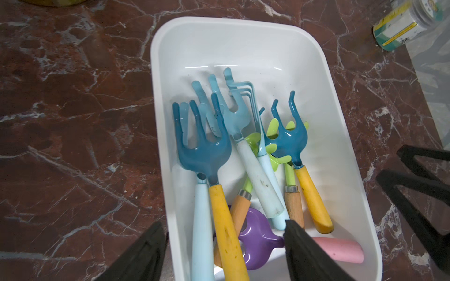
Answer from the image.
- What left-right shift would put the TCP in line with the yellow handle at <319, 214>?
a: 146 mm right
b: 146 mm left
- a
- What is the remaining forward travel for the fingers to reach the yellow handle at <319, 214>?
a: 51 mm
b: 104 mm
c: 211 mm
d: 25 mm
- b
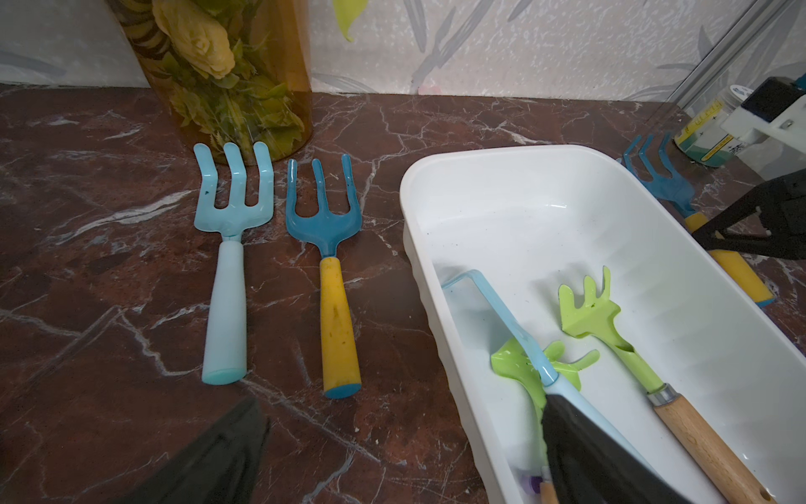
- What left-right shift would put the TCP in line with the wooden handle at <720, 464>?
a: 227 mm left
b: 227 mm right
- b
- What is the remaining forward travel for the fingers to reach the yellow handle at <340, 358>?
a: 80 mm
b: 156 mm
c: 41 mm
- a
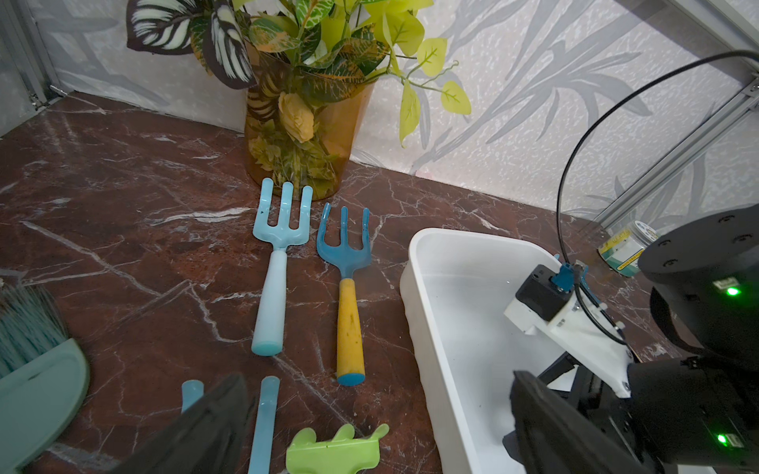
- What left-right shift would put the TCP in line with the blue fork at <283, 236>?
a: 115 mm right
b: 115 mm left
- b
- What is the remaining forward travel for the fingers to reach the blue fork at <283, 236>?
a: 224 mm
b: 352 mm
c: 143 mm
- a
